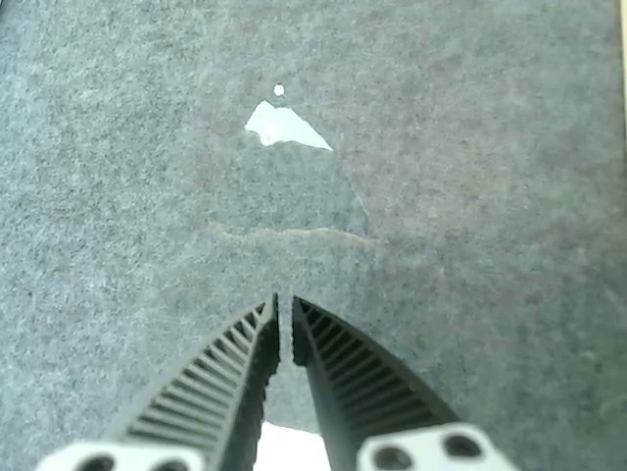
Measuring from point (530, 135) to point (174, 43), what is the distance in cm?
17.0

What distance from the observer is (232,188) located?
192mm

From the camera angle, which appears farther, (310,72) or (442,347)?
(310,72)

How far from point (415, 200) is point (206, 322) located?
0.097 meters

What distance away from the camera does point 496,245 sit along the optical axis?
157mm

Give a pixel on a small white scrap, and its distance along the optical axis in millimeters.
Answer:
[283, 127], 192 millimeters

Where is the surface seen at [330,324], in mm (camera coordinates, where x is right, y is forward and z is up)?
(5, 118, -24)

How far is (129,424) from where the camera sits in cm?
8.5

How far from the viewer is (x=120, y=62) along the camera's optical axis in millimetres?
229

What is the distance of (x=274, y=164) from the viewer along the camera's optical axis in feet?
0.621

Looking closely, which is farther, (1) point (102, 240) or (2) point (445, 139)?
(1) point (102, 240)

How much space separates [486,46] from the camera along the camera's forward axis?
0.575 feet

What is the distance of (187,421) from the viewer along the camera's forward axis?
0.281 ft

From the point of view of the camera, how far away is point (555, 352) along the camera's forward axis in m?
0.144

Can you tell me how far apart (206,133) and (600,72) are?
15.9cm

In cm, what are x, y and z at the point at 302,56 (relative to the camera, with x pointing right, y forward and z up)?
(-0.4, 19.8, 8.0)

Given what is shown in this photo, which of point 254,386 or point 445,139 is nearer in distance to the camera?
point 254,386

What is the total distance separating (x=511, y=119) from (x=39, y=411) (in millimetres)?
228
